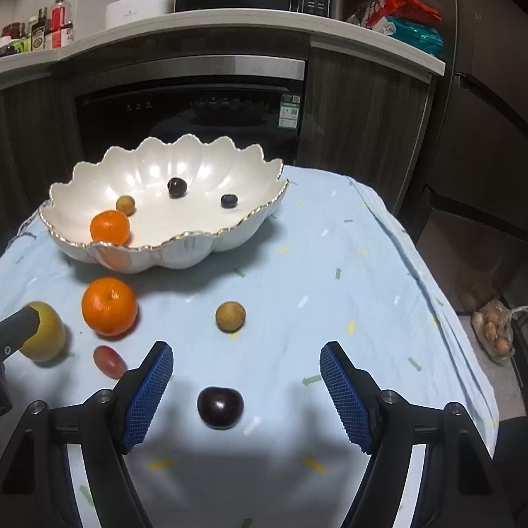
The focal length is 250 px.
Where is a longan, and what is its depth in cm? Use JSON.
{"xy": [229, 317], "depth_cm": 18.3}
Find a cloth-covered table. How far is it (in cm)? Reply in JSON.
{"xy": [366, 305], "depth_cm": 21.0}
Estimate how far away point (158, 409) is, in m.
0.14
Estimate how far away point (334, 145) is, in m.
0.53
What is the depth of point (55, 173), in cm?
49.9
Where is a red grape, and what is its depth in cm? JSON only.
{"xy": [109, 360], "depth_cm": 15.1}
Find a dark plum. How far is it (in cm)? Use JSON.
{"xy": [219, 406], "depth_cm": 13.1}
